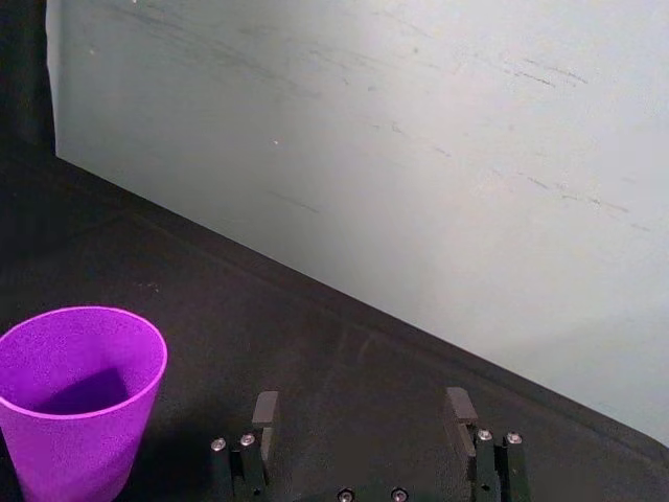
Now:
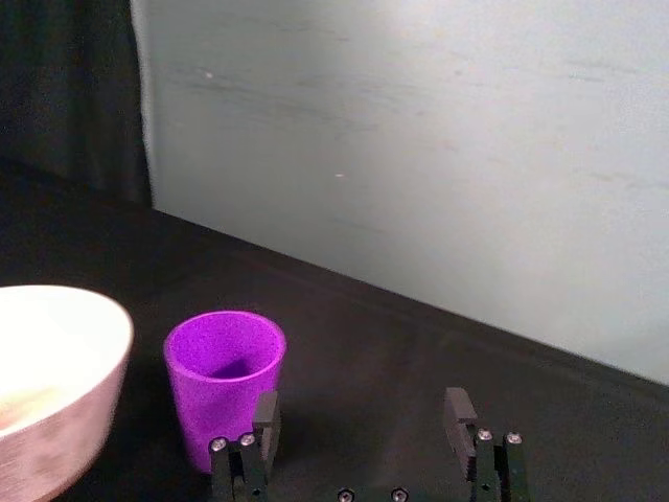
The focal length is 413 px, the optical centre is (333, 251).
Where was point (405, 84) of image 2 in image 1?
[358, 52]
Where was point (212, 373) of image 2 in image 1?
[69, 383]
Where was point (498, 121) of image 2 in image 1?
[448, 110]
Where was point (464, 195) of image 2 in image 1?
[404, 182]
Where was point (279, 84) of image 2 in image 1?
[218, 27]
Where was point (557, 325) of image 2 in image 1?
[476, 325]
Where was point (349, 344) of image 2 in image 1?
[261, 341]
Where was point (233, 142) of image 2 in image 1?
[157, 87]
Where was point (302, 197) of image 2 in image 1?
[232, 160]
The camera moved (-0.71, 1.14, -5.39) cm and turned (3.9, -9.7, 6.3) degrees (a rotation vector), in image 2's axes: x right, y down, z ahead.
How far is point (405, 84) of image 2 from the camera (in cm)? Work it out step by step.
In image 1: (358, 52)
Lens distortion: small
Without the rotation = (358, 52) rotated by (-3.9, 9.7, -6.3) degrees = (407, 77)
Disparity in y = 77 − 84 = -7 px, too small to triangulate
Depth by eye ≈ 67.6 cm
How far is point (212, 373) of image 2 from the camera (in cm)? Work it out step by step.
In image 1: (69, 383)
Lens distortion: small
Without the rotation = (69, 383) rotated by (-3.9, 9.7, -6.3) degrees = (169, 425)
Disparity in y = 425 − 373 = 52 px
Pixels from centre = 425 − 251 = 174 px
Depth = (focal length × move down − pixels from centre × move ahead) / disparity = (413 × 1.14 − 174 × (-5.39)) / 52 = (470.82 − (-937.86)) / 52 = 1408.68 / 52 = 27.1 cm
